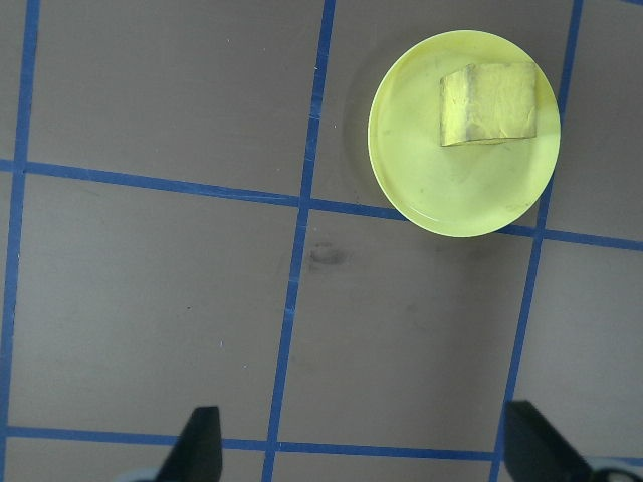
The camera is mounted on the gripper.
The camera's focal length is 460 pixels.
How much is the distance from the yellow block near (x=486, y=101) to the point at (x=228, y=245) in cm?
Answer:
about 25.2 cm
The point at (x=238, y=436) to the point at (x=194, y=424), how far in cm?
Answer:
about 34.8 cm
What's the camera's distance to the point at (x=147, y=448) in cm?
Answer:
about 43.6 cm
Does the point at (x=564, y=132) appear closer to the camera than the yellow block near (x=486, y=101) in this picture? Return a boolean.
Answer:
false
